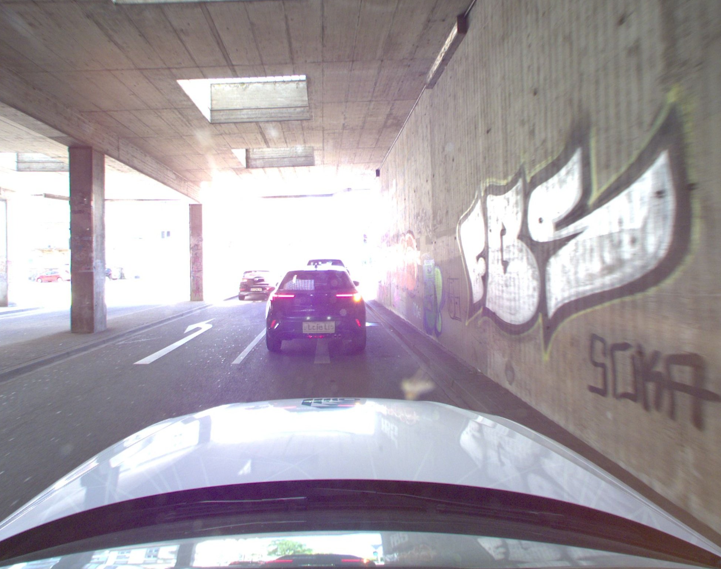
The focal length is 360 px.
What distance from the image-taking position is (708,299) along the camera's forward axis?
2.12 metres

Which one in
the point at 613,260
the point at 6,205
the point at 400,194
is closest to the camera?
the point at 613,260

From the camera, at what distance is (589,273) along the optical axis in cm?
296

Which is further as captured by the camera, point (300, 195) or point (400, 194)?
point (300, 195)

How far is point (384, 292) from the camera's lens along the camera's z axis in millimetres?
12466

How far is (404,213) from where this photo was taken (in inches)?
360

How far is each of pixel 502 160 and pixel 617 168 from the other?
1.67 meters

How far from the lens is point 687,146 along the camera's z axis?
215 centimetres

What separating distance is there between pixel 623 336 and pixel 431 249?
4.34 meters

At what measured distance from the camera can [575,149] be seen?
2987mm

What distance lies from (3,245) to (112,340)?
1184 cm

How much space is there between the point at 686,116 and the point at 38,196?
67.4 feet

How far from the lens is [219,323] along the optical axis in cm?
932

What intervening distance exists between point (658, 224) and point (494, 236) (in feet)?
6.83

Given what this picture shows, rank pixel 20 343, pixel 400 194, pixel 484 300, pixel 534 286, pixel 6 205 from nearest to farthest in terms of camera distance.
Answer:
pixel 534 286, pixel 484 300, pixel 20 343, pixel 400 194, pixel 6 205

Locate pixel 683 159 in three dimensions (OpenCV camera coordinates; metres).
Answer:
(1.80, -0.70, 2.16)

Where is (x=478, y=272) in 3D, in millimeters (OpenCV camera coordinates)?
(1537, -164, 4912)

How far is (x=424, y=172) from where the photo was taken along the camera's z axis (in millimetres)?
7183

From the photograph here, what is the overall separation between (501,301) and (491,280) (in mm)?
338

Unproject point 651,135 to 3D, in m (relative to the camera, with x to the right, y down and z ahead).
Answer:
(1.78, -0.91, 2.34)

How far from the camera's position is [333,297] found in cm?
587

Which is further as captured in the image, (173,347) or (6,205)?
(6,205)

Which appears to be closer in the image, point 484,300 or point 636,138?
point 636,138
